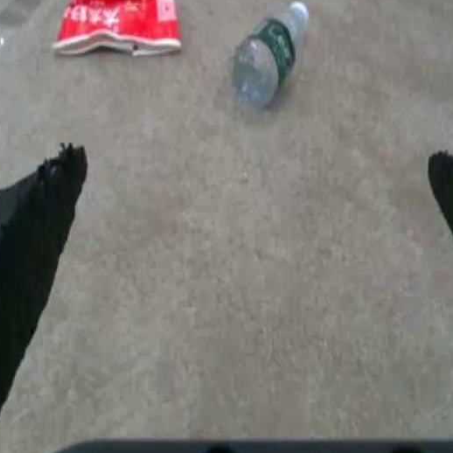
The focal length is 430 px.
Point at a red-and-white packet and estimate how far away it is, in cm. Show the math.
Position in the image: (124, 11)
Opposite edges: (67, 6), (175, 8)
Span in pixels = sqrt((175 - 67)^2 + (8 - 6)^2) = 108 px
Actual span ≈ 14.6 cm
Depth = focal length * actual span / span in pixels = 430 * 14.6 / 108 = 58.1 cm
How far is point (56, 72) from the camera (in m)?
0.54
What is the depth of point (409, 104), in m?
0.52
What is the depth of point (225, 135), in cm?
47.5
